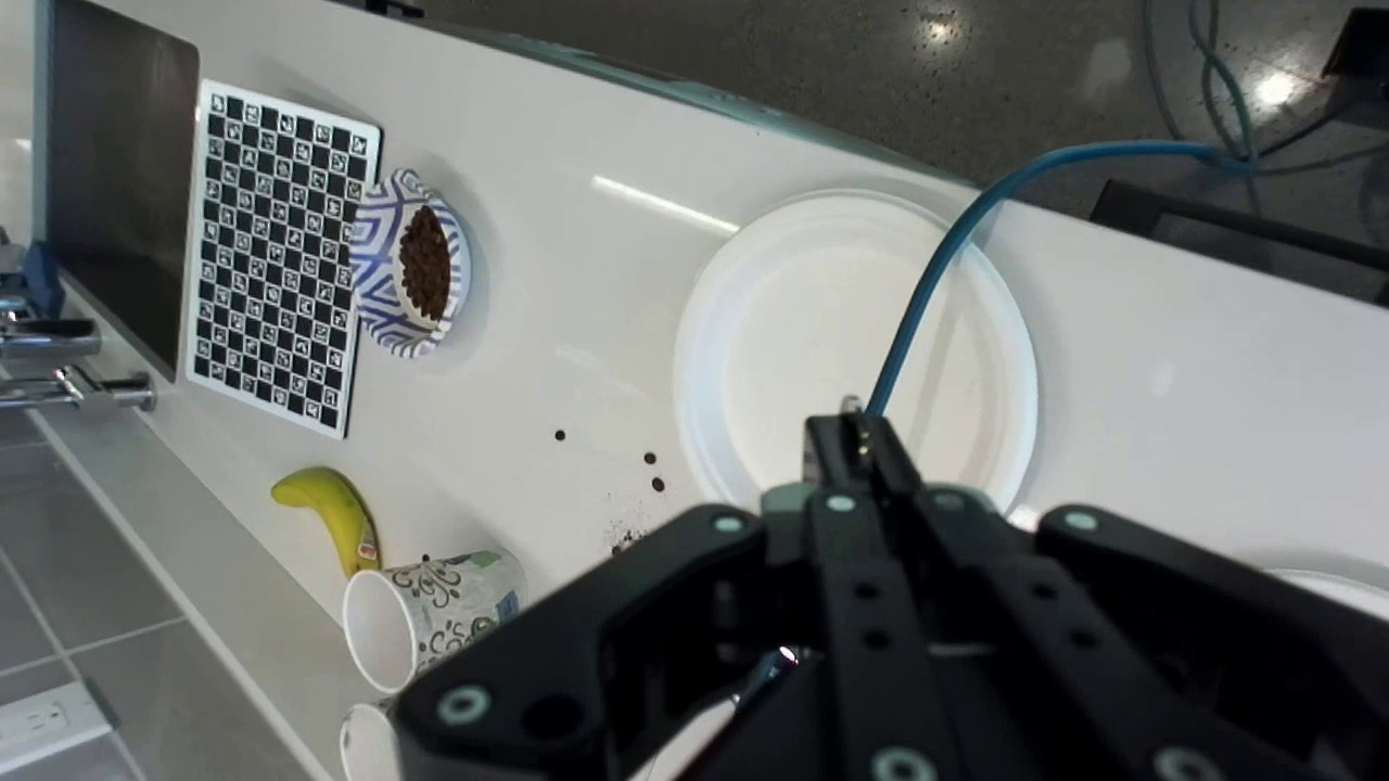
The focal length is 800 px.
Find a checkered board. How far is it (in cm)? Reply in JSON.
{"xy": [287, 158], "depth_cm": 74.1}
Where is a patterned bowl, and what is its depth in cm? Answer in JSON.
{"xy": [397, 323], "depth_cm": 68.2}
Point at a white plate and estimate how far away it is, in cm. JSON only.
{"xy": [803, 289], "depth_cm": 47.1}
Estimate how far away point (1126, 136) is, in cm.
114.3
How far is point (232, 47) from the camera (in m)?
0.870
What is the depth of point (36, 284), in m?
1.266
